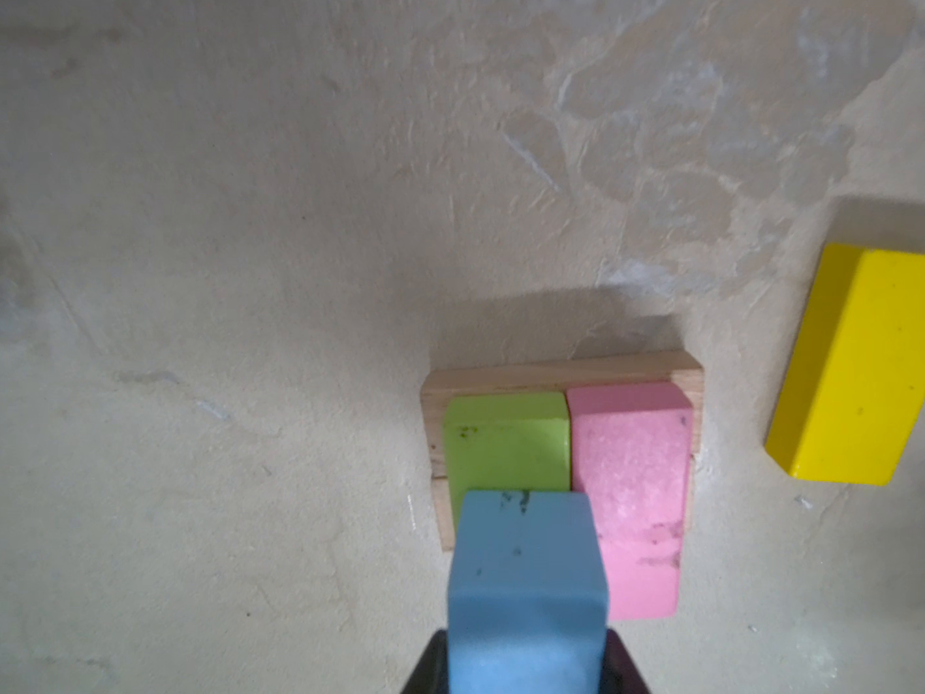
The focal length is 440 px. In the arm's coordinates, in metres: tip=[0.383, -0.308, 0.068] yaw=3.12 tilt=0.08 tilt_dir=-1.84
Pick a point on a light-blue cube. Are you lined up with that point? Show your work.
Light-blue cube: at (526, 636)
Spot straight below the gripper: (521, 617)
Offset right in the image ~ 0.001 m
Offset up in the image ~ 0.009 m (measured parallel to the ground, though from here the point appears below the landing spot)
Image right, in the arm's axes = (cos(yaw), sin(yaw)) = (cos(3.12), sin(3.12)) = (-1.000, 0.022)
Image up, in the arm's axes = (-sin(yaw), cos(yaw)) = (-0.022, -1.000)
Move = offset right * image right + offset up * image up = 0.001 * (-1.000, 0.022) + 0.009 * (-0.022, -1.000) = (-0.001, -0.009) m
Target = tip + move = (0.383, -0.308) + (-0.001, -0.009) = (0.382, -0.317) m
Distance to move = sqrt((-0.001)**2 + (-0.009)**2) = 0.009 m
Lined up (within 0.02 m)? 0.009 < 0.02, so yes
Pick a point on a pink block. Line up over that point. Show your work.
Pink block: at (630, 421)
Spot straight below the gripper: (521, 617)
Offset right in the image ~ 0.025 m
Offset up in the image ~ 0.033 m
Image right, in the arm's axes = (cos(yaw), sin(yaw)) = (cos(3.12), sin(3.12)) = (-1.000, 0.022)
Image up, in the arm's axes = (-sin(yaw), cos(yaw)) = (-0.022, -1.000)
Move = offset right * image right + offset up * image up = 0.025 * (-1.000, 0.022) + 0.033 * (-0.022, -1.000) = (-0.026, -0.032) m
Target = tip + move = (0.383, -0.308) + (-0.026, -0.032) = (0.357, -0.340) m
Distance to move = sqrt((-0.026)**2 + (-0.032)**2) = 0.041 m
Lined up before moving (within 0.02 m)? 0.041 >= 0.02, so no
